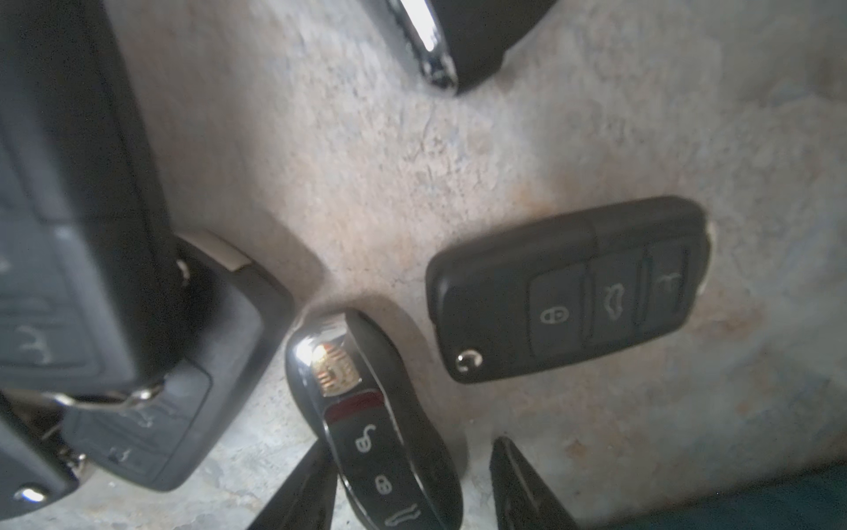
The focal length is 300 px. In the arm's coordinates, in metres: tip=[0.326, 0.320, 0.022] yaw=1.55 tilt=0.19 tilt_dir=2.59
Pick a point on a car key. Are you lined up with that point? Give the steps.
Car key: at (375, 413)
Going straight down, the gripper lands at: (414, 446)
Error right in the picture ≈ -0.011 m
Error up in the picture ≈ 0.023 m
Picture right, in the arm's axes = (cos(yaw), sin(yaw)) = (cos(1.55), sin(1.55)) = (0.021, 1.000)
Picture up, in the arm's axes = (-sin(yaw), cos(yaw)) = (-1.000, 0.021)
Move = error right * picture right + error up * picture up = -0.011 * (0.021, 1.000) + 0.023 * (-1.000, 0.021) = (-0.023, -0.011) m
Target = tip + move = (0.326, 0.320) + (-0.023, -0.011) = (0.303, 0.309) m
Distance to move = sqrt((-0.023)^2 + (-0.011)^2) = 0.025 m
Lined up (within 0.02 m)? 0.025 >= 0.02, so no
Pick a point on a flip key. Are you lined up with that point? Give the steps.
Flip key: at (568, 289)
Going straight down, the gripper lands at: (414, 446)
Error right in the picture ≈ 0.033 m
Error up in the picture ≈ 0.055 m
Picture right, in the arm's axes = (cos(yaw), sin(yaw)) = (cos(1.55), sin(1.55)) = (0.021, 1.000)
Picture up, in the arm's axes = (-sin(yaw), cos(yaw)) = (-1.000, 0.021)
Move = error right * picture right + error up * picture up = 0.033 * (0.021, 1.000) + 0.055 * (-1.000, 0.021) = (-0.054, 0.034) m
Target = tip + move = (0.326, 0.320) + (-0.054, 0.034) = (0.272, 0.354) m
Distance to move = sqrt((-0.054)^2 + 0.034^2) = 0.064 m
Lined up (within 0.02 m)? 0.064 >= 0.02, so no
